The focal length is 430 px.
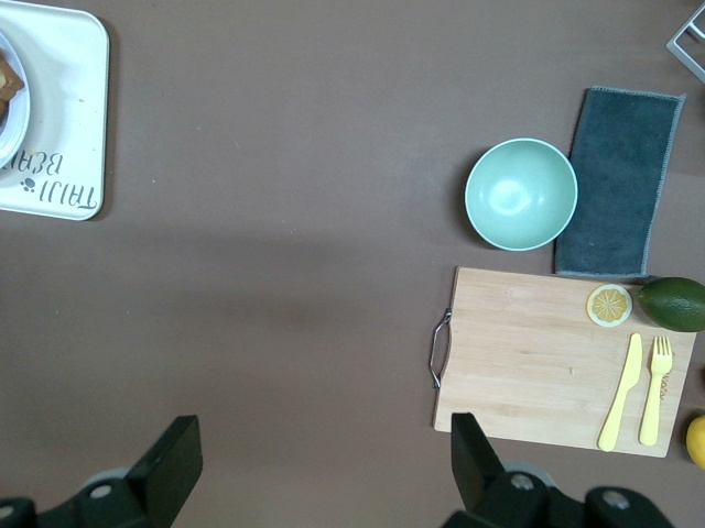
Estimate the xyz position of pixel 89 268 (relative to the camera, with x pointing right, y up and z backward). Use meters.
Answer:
(-0.375, -0.004, -0.598)

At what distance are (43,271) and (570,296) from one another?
28.81 inches

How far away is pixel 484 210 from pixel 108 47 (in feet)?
1.740

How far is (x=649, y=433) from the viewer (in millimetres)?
588

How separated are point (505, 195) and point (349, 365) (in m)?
0.313

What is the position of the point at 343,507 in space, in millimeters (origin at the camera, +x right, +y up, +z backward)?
(-18, -366, -639)

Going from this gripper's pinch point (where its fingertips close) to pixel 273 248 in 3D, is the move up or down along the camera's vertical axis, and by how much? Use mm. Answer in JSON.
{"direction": "up", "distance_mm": 84}

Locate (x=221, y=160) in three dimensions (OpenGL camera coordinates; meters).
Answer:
(-0.177, 0.141, -0.566)

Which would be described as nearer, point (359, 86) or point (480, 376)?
point (359, 86)

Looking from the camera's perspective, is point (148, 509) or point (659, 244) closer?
point (148, 509)

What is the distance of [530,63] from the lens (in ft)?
1.748

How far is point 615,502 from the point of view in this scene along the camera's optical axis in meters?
0.094

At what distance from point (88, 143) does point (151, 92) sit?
111mm

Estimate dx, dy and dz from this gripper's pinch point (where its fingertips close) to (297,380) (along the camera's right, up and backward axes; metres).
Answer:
(-0.071, -0.104, -0.446)

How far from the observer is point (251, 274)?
1.932ft

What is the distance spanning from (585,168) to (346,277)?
0.342 meters

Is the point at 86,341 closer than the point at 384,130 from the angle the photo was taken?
No

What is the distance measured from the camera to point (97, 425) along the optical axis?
636 millimetres

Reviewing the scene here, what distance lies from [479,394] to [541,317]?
0.136 meters

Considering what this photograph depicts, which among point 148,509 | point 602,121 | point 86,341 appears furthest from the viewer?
point 86,341

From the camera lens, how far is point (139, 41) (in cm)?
54.8

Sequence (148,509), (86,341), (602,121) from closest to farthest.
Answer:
(148,509) < (602,121) < (86,341)

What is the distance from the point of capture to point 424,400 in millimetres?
607

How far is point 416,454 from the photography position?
0.620m

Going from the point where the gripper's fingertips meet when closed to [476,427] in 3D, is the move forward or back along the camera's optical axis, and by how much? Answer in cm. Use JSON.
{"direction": "back", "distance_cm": 2.9}

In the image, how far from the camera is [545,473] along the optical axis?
60.9cm

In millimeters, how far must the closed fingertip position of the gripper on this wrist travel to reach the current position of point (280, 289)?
438
